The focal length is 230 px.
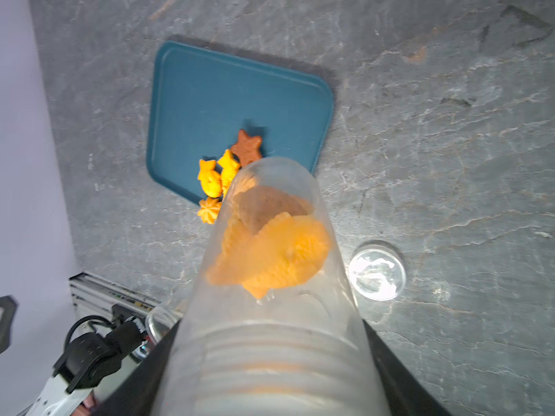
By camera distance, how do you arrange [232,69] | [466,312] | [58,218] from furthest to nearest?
1. [58,218]
2. [232,69]
3. [466,312]

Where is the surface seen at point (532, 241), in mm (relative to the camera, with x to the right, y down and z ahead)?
(250, 30, 242)

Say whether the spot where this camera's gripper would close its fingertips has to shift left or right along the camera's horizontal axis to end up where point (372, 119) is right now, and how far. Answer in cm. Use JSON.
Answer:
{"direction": "right", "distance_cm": 11.3}

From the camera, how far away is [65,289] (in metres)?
0.65

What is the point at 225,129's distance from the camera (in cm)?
35.3

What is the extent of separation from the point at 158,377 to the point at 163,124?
418 mm

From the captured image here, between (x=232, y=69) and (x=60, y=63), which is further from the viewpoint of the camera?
(x=60, y=63)

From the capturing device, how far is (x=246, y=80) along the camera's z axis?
32.2cm

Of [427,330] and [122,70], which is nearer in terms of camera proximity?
[427,330]

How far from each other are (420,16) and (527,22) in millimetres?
86

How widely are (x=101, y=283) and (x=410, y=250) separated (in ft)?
2.39

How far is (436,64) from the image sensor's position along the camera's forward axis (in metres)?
0.24

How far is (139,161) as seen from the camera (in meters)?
0.45

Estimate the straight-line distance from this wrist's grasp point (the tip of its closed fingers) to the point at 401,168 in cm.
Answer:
24.5

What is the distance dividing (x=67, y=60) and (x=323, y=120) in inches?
23.26

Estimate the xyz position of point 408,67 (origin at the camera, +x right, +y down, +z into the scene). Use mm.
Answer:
(139, -139, 251)

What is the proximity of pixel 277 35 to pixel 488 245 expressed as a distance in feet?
1.09

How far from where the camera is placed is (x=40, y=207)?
1.864ft

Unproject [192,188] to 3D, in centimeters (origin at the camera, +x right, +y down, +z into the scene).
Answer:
(-15.2, -3.3, 40.6)

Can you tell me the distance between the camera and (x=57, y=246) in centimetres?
61.3

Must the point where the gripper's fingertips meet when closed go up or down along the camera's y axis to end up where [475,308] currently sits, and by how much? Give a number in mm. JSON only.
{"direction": "down", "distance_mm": 55}

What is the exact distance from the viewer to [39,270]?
58.7 cm

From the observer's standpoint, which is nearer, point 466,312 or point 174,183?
point 466,312

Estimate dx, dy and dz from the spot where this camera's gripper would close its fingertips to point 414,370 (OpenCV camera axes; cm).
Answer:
(17.9, 14.6, 21.8)

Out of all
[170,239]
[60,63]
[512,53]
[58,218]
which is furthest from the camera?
[58,218]

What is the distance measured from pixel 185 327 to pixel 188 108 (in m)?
0.37

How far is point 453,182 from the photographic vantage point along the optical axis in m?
0.26
